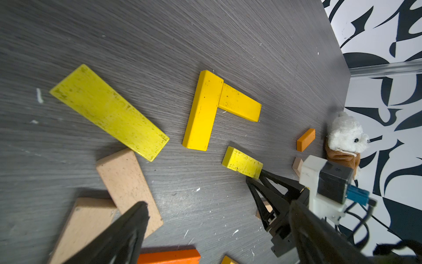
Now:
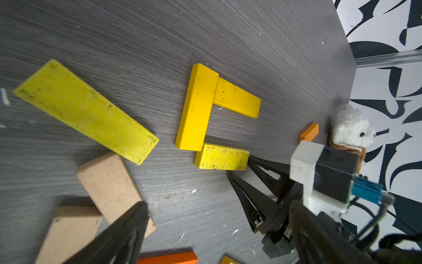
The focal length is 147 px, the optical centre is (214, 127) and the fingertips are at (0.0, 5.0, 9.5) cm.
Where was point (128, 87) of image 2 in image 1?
[143, 90]
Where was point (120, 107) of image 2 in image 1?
[136, 107]
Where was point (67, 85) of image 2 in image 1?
[94, 87]
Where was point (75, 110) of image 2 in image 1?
[99, 109]
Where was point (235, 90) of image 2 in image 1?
[237, 95]
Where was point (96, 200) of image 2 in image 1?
[112, 192]
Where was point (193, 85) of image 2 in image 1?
[201, 90]
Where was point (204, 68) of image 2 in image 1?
[211, 74]
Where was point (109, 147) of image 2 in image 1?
[126, 143]
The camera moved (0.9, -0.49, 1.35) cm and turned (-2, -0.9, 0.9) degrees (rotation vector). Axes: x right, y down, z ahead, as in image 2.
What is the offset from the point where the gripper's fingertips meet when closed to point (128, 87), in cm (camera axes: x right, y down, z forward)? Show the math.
Same point in image 1: (143, 90)
Lens distortion: small
With the camera's turn undone = (143, 90) rotated by (2, 0.9, -0.9) degrees = (145, 86)
Shift in x = 145 - 128 = 17 px
Pixels from centre = 145 - 214 = -69 px
Depth = (focal length * move right - pixels from centre * move ahead) / shift = (147 * 0.9 - (-69) * 1.35) / 17 = (132.3 - (-93.15)) / 17 = 225.45 / 17 = 13.3 cm
Right of the camera: about -7.8 cm
Down from the camera: about -3.4 cm
From the fingertips = (right, down, depth) - fingertips = (-7.8, -3.4, 13.3) - (0.0, 5.0, 9.5) = (-7.8, -8.4, 3.8) cm
If I closed now, would that point be between the fingertips? no
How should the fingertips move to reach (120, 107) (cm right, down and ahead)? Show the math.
Same point in image 1: (136, 107)
Lens distortion: small
With the camera's turn undone = (136, 107) rotated by (2, 0.9, -0.9) degrees = (138, 103)
Shift in x = 138 - 120 = 18 px
Pixels from centre = 138 - 214 = -76 px
Depth = (focal length * move right - pixels from centre * move ahead) / shift = (147 * 0.9 - (-76) * 1.35) / 18 = (132.3 - (-102.6)) / 18 = 234.9 / 18 = 13.1 cm
Right of the camera = (x - centre x) * depth / focal length = (120 - 214) * 13.1 / 147 = -8.4 cm
Down from the camera = (y - centre y) * depth / focal length = (107 - 127) * 13.1 / 147 = -1.8 cm
From the fingertips = (right, down, depth) - fingertips = (-8.4, -1.8, 13.1) - (0.0, 5.0, 9.5) = (-8.4, -6.8, 3.6) cm
If I closed now, would that point be between the fingertips? no
